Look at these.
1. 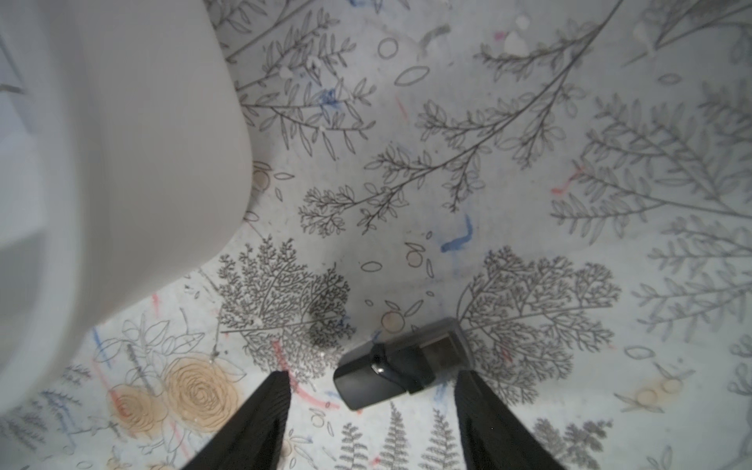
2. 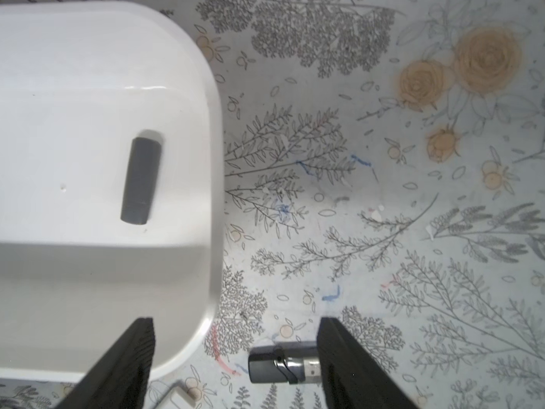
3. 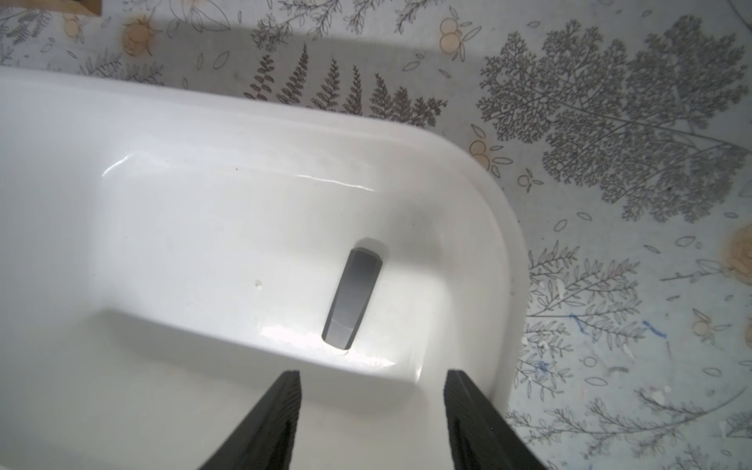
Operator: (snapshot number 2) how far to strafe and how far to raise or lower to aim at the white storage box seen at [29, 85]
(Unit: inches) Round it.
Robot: 6 left, 3 up
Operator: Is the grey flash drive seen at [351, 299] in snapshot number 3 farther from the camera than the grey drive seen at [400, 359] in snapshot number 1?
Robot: yes
